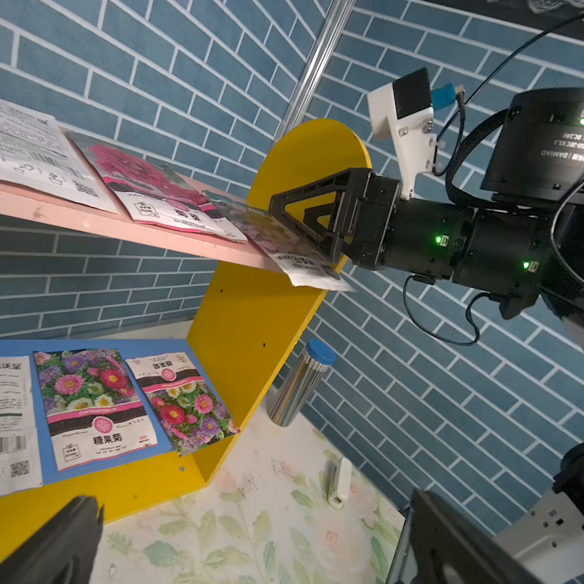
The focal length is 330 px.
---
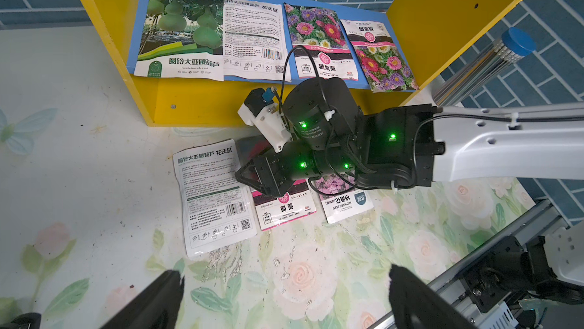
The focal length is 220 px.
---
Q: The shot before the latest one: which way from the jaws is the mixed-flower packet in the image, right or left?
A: left
